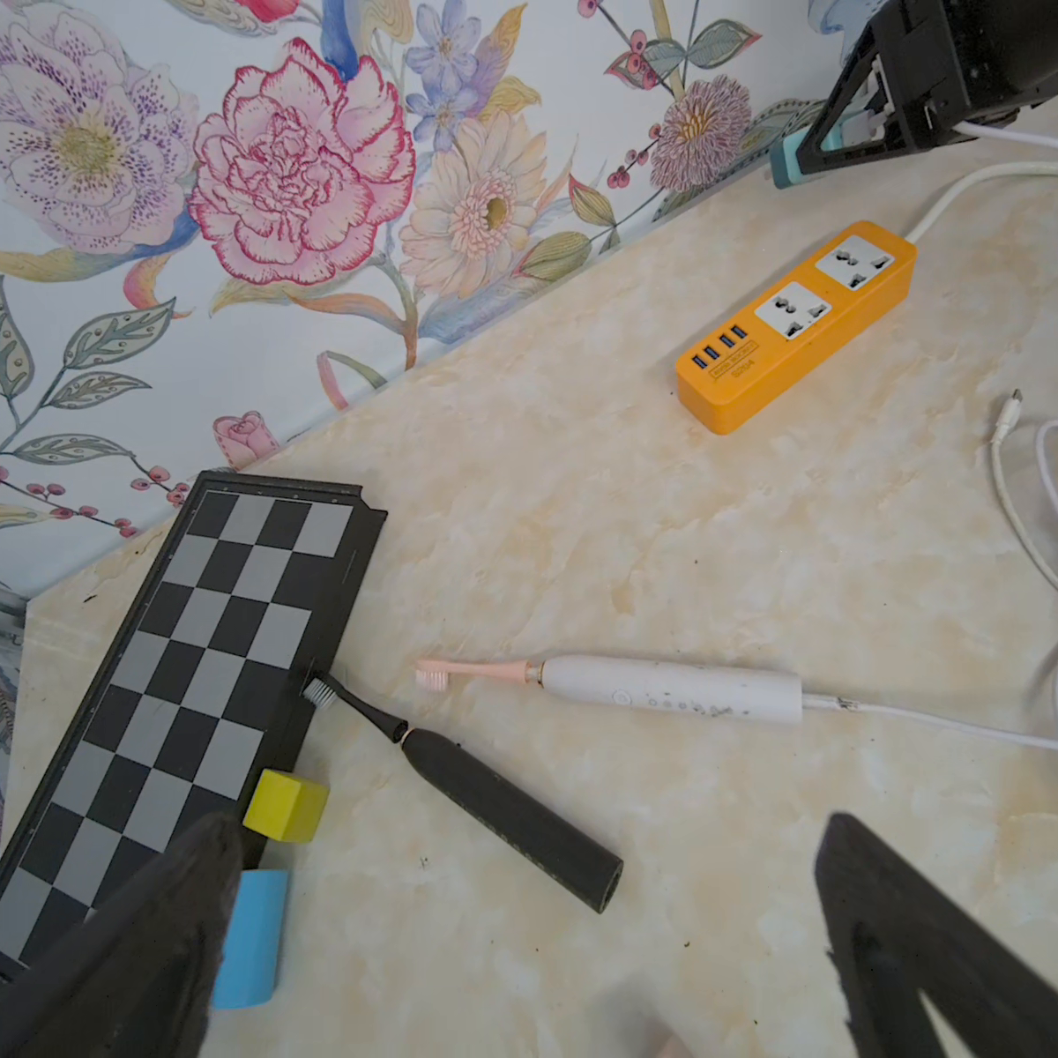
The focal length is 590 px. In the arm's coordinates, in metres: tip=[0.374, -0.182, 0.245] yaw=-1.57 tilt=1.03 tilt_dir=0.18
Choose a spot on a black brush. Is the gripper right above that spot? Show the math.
Black brush: pixel (509, 825)
Where the gripper would land: (675, 878)
Error right in the image ≈ -0.078 m
Error up in the image ≈ 0.022 m
Image right, in the arm's axes = (cos(yaw), sin(yaw)) = (cos(-1.57), sin(-1.57)) = (0.001, -1.000)
Image up, in the arm's axes = (-sin(yaw), cos(yaw)) = (1.000, 0.001)
Move = error right × image right + error up × image up = -0.078 × (0.001, -1.000) + 0.022 × (1.000, 0.001) = (0.022, 0.078) m
Goal = tip + move = (0.374, -0.182) + (0.022, 0.078) = (0.396, -0.104) m
Distance to move = √(0.022² + 0.078²) = 0.081 m
Lined up (within 0.02 m)? 0.081 ≥ 0.02, so no
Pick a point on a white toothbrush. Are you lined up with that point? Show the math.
White toothbrush: pixel (672, 689)
Where the gripper would land: (675, 878)
Error right in the image ≈ 0.011 m
Error up in the image ≈ 0.080 m
Image right, in the arm's axes = (cos(yaw), sin(yaw)) = (cos(-1.57), sin(-1.57)) = (0.001, -1.000)
Image up, in the arm's axes = (-sin(yaw), cos(yaw)) = (1.000, 0.001)
Move = error right × image right + error up × image up = 0.011 × (0.001, -1.000) + 0.080 × (1.000, 0.001) = (0.080, -0.011) m
Goal = tip + move = (0.374, -0.182) + (0.080, -0.011) = (0.454, -0.193) m
Distance to move = √(0.080² + (-0.011)²) = 0.081 m
Lined up (within 0.02 m)? 0.081 ≥ 0.02, so no
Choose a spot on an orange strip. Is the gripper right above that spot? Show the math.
Orange strip: pixel (791, 329)
Where the gripper would land: (675, 878)
Error right in the image ≈ 0.111 m
Error up in the image ≈ 0.278 m
Image right, in the arm's axes = (cos(yaw), sin(yaw)) = (cos(-1.57), sin(-1.57)) = (0.001, -1.000)
Image up, in the arm's axes = (-sin(yaw), cos(yaw)) = (1.000, 0.001)
Move = error right × image right + error up × image up = 0.111 × (0.001, -1.000) + 0.278 × (1.000, 0.001) = (0.278, -0.111) m
Goal = tip + move = (0.374, -0.182) + (0.278, -0.111) = (0.652, -0.293) m
Distance to move = √(0.278² + (-0.111)²) = 0.299 m
Lined up (within 0.02 m)? 0.299 ≥ 0.02, so no
